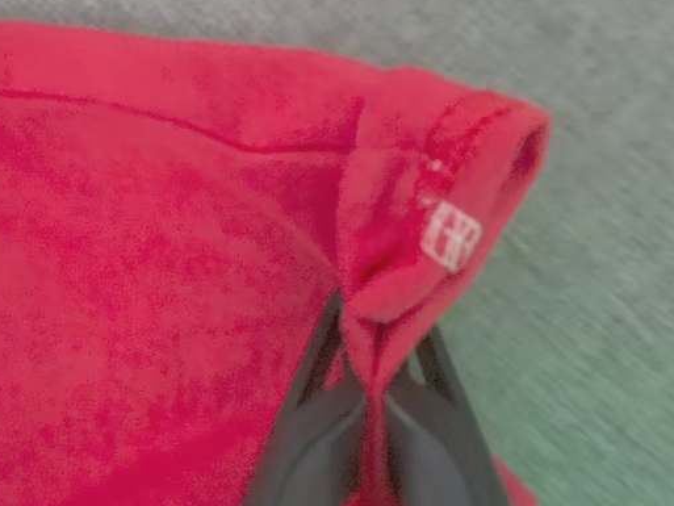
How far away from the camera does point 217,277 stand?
0.108m

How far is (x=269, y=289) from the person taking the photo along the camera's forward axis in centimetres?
10.7

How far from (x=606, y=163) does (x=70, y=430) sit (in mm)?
100

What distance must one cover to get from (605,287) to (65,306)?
0.297 feet

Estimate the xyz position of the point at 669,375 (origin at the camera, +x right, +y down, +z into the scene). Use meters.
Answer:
(0.056, 0.021, 0.110)

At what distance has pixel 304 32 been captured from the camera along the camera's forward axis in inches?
4.26

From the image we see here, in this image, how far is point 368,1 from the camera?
0.352ft

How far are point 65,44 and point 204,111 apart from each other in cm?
2.6

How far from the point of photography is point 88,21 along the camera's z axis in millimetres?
111

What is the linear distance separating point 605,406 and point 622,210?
0.108 feet

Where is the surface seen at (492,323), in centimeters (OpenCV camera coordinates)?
(2.6, 1.2, 11.1)

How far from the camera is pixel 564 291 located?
109mm

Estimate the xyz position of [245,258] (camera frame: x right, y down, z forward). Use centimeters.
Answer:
(-1.5, 0.1, 10.7)

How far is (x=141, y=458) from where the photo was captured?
0.112 metres

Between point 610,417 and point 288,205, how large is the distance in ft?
0.212

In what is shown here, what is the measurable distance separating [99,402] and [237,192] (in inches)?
1.65

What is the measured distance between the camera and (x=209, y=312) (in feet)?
0.357

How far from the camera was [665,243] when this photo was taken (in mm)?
108
